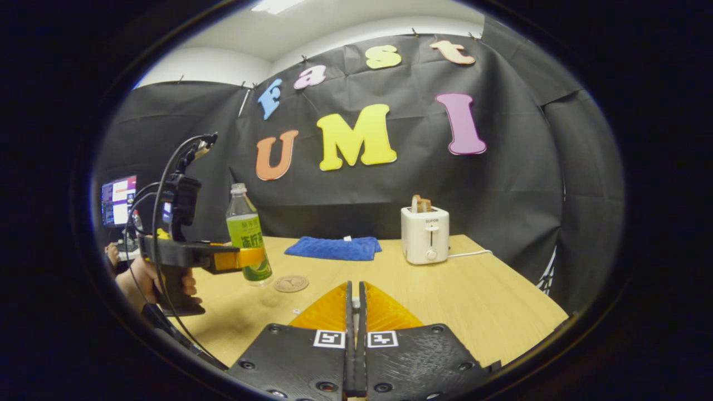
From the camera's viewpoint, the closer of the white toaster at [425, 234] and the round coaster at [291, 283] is the round coaster.
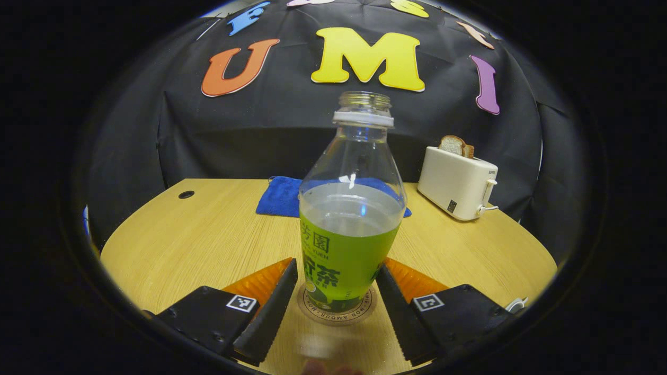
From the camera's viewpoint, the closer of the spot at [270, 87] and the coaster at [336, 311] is the coaster at [336, 311].
